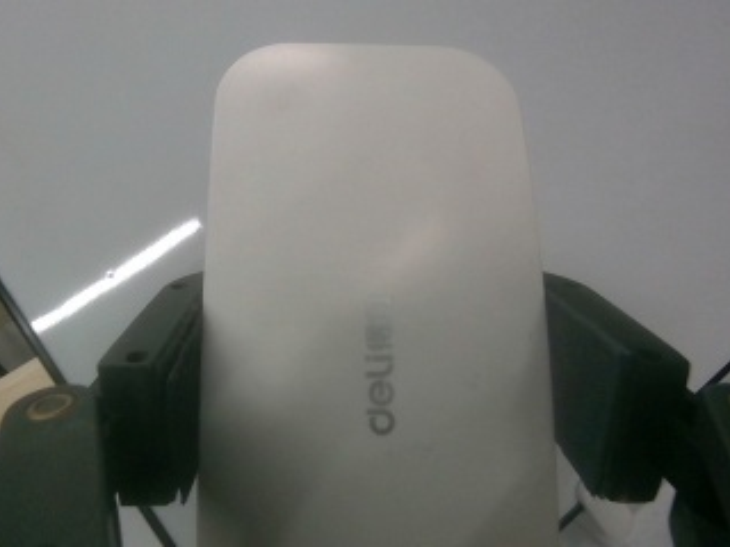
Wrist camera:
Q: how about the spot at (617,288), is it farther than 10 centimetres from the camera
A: Yes.
